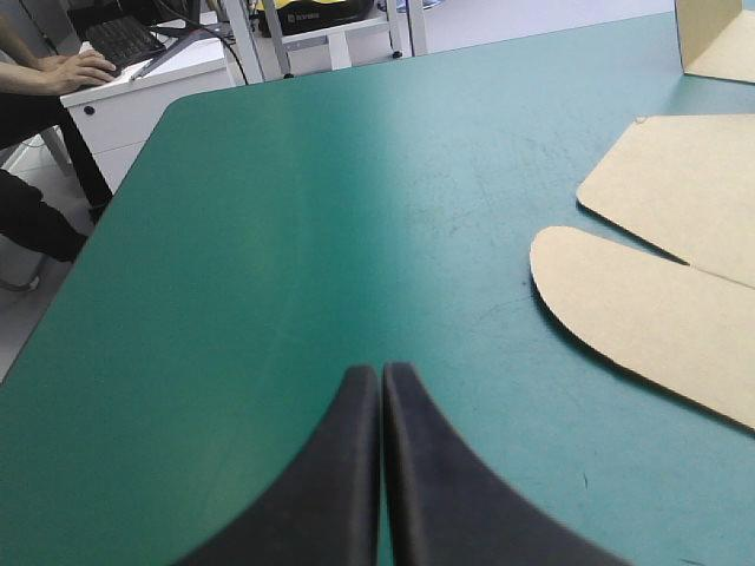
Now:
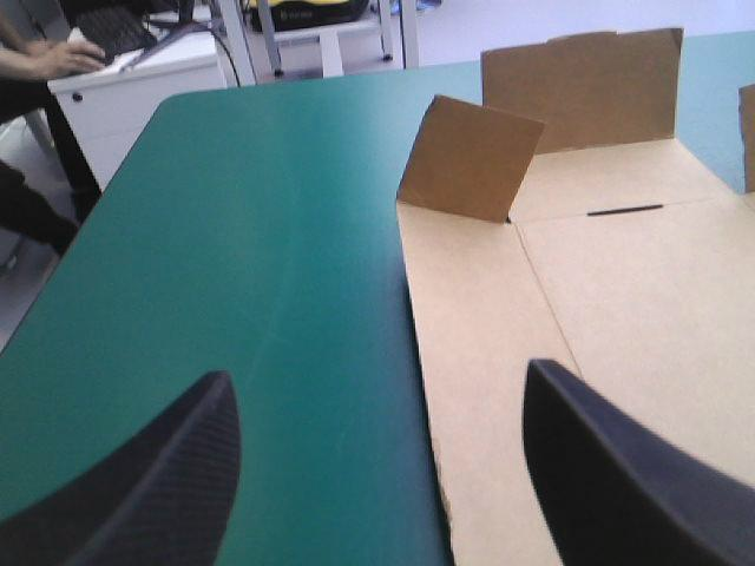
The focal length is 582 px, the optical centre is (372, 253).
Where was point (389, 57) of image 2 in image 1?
[398, 53]
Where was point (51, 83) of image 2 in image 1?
[63, 97]
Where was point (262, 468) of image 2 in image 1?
[276, 472]
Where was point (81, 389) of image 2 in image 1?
[91, 397]
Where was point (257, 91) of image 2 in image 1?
[263, 89]
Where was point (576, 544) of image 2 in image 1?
on the gripper
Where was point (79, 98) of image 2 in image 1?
[91, 111]
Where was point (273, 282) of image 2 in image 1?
[283, 279]
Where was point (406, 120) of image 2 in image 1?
[414, 109]
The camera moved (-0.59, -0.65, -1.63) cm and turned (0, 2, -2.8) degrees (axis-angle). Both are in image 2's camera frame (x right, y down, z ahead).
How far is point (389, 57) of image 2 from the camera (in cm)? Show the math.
Same point in image 1: (398, 53)
Lens distortion: small
Corrected for the turn = (398, 53) rotated by (0, -2, 2.8) degrees = (387, 54)
Parallax in y = 54 - 57 = -3 px, too small to triangulate
Depth ≈ 251.6 cm
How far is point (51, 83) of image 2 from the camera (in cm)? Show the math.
Same point in image 1: (63, 97)
Lens distortion: small
Corrected for the turn = (63, 97) rotated by (0, -2, 2.8) degrees = (45, 78)
Parallax in x = 45 - 51 = -6 px, too small to triangulate
Depth ≈ 150.1 cm
